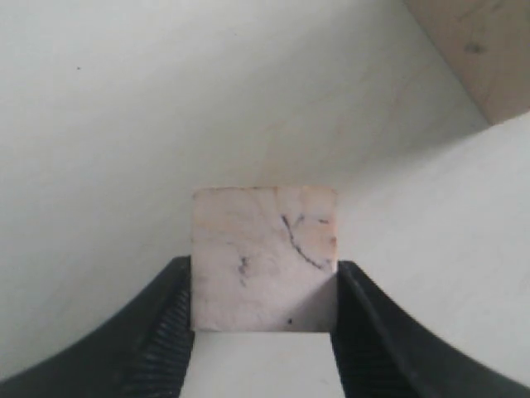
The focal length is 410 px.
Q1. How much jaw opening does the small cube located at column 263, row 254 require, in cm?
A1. It's about 3.8 centimeters across.

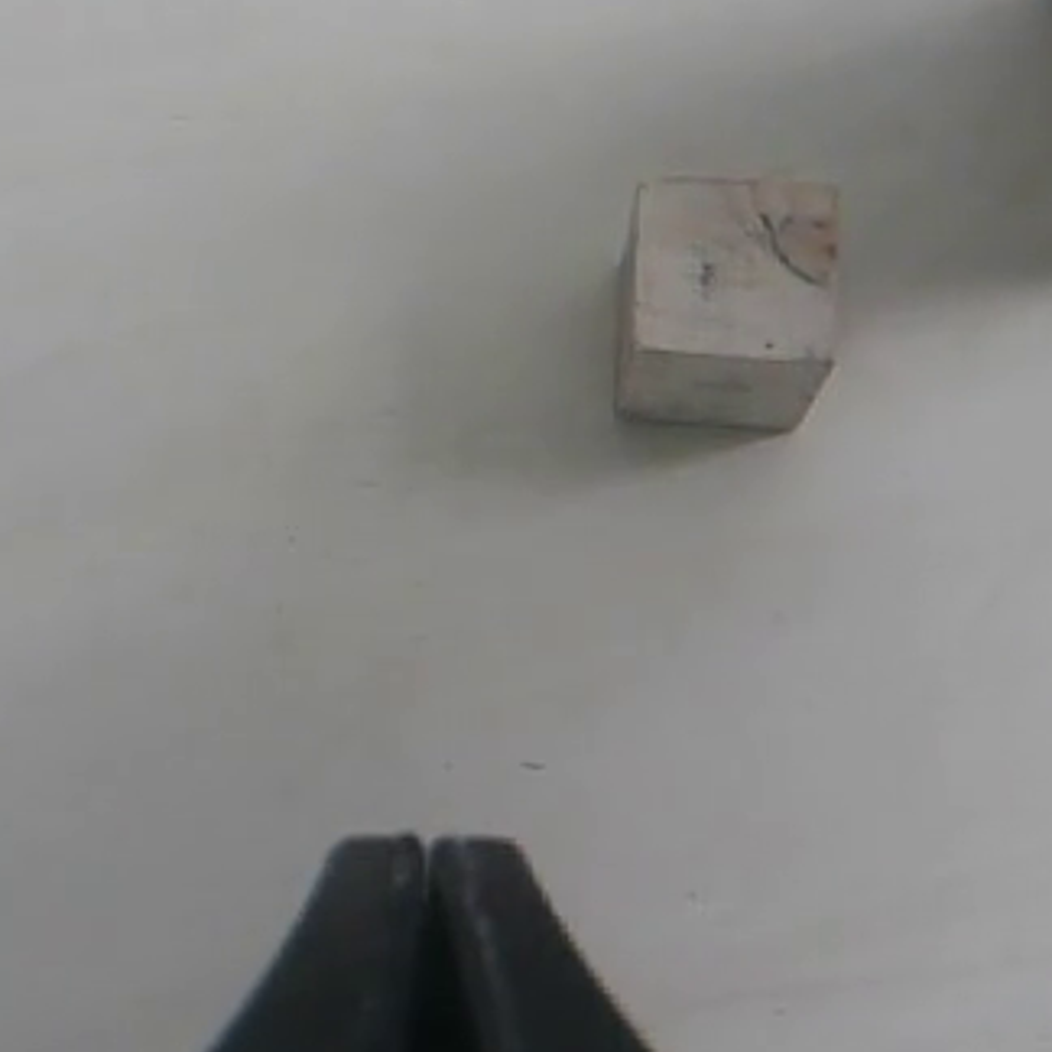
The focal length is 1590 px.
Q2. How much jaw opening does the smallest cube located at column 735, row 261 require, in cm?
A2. It's about 4.1 centimeters across.

